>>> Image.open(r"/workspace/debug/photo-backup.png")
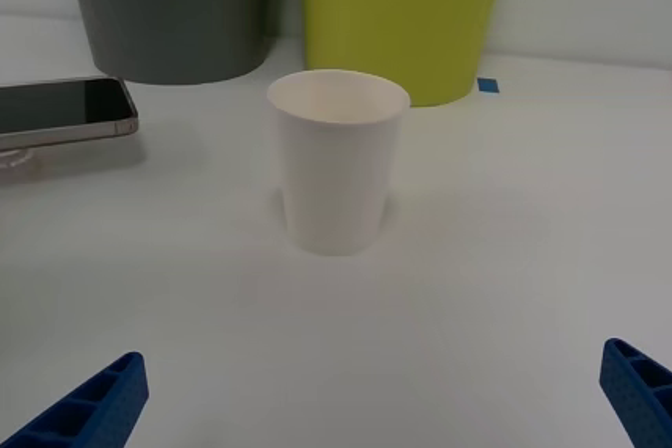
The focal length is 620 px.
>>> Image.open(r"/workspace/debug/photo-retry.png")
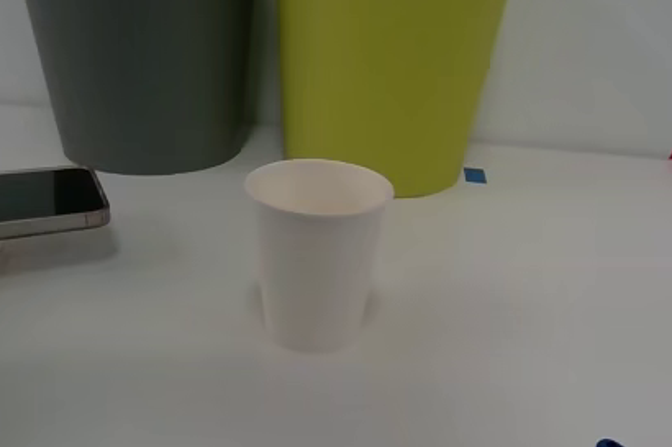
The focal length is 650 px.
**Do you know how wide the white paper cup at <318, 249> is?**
Side to side, the width of the white paper cup at <318, 249> is about 5.7 cm.

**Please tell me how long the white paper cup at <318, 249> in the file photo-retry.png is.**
Based on the photo, the length of the white paper cup at <318, 249> in the file photo-retry.png is estimated at 10.1 cm.

